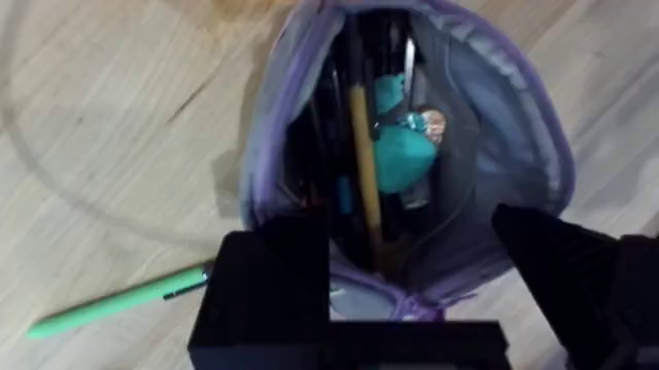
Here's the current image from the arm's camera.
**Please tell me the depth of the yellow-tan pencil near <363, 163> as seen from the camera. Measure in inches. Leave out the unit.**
8.5

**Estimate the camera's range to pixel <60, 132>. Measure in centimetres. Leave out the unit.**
20.9

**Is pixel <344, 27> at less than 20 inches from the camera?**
Yes.

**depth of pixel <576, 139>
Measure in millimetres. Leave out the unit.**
295

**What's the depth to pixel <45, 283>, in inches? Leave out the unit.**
9.3

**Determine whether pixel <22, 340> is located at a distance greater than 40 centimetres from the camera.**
No.

